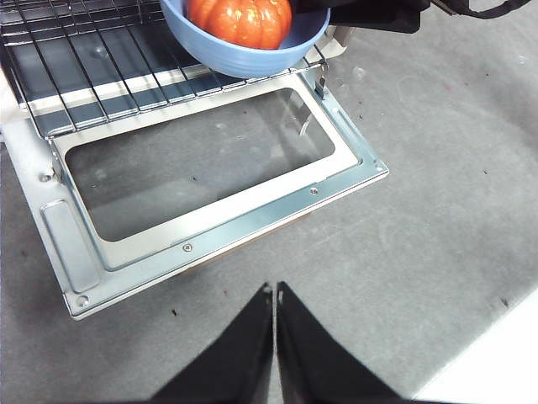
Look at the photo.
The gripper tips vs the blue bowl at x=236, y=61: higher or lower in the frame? Lower.
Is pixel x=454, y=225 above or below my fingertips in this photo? Above.
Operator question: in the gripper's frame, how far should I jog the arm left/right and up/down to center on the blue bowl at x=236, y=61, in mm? 28 mm left / 70 mm up.
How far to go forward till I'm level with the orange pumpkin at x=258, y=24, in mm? 189 mm.
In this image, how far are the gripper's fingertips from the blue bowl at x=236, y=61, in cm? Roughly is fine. 19 cm.
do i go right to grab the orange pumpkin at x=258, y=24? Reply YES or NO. NO.
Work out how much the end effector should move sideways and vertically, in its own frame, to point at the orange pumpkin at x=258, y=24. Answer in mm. 13 mm left / 93 mm up.
